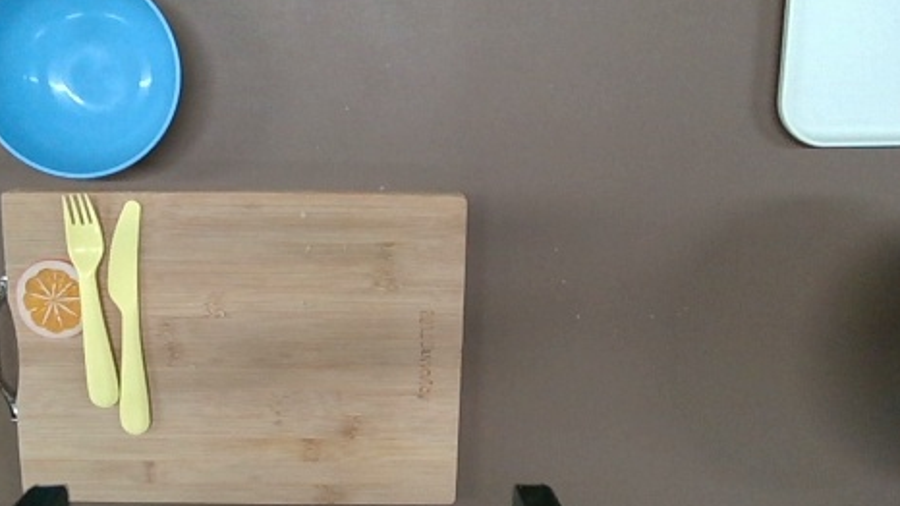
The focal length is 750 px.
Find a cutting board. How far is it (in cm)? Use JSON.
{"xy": [277, 327], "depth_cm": 54.1}
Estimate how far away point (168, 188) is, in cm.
53.8
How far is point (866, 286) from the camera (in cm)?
55.1
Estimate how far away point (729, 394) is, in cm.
56.4
